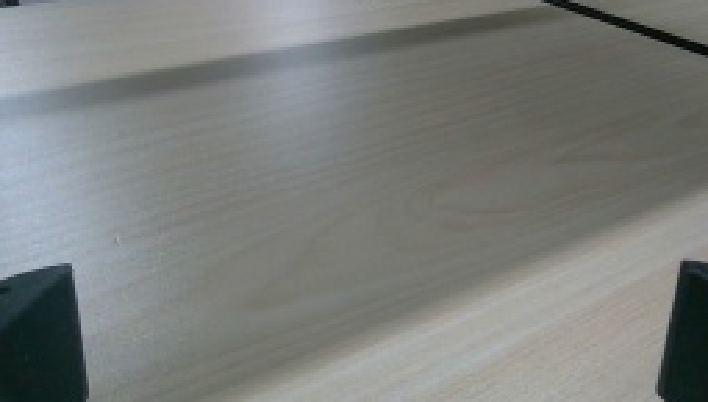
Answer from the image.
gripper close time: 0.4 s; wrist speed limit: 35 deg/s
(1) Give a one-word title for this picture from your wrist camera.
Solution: Woodgrain
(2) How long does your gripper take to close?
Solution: My gripper takes 0.4 s to close.
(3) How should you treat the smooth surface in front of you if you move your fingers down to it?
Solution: Lower the fingers slowly and touch it lightly so it doesn't get scratched.
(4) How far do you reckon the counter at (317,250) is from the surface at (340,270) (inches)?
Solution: 0.7 in
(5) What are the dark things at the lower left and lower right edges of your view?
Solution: Gripper fingers
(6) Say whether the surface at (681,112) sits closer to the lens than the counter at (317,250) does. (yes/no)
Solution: no
